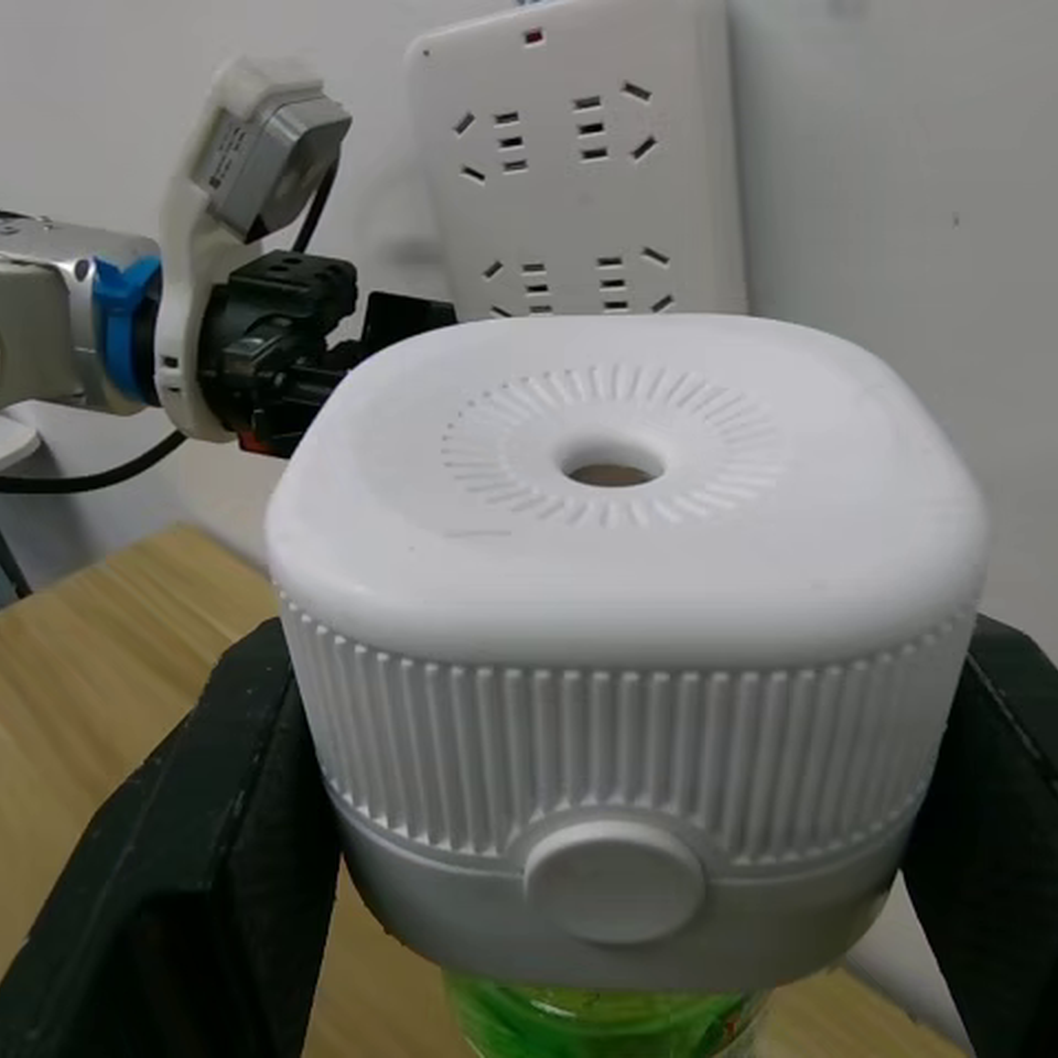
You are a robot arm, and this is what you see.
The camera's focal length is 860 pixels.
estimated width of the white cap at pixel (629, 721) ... 49 mm
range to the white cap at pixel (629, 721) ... 58 mm
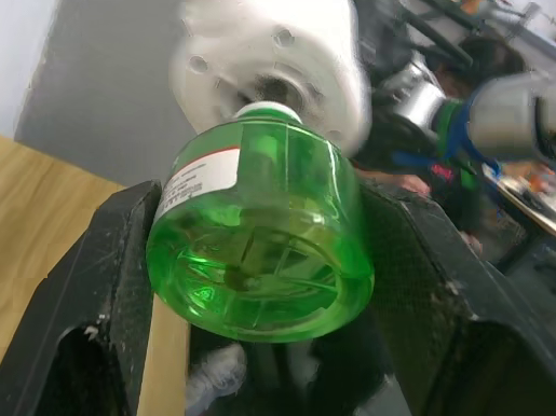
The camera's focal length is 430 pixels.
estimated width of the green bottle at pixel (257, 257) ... 41 mm
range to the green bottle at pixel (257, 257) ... 79 mm
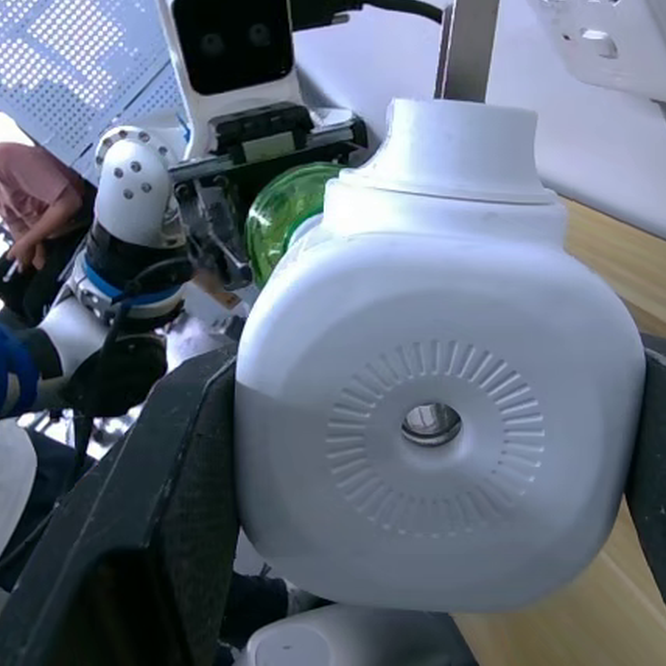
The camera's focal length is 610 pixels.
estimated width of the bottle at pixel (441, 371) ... 55 mm
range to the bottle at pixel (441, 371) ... 82 mm
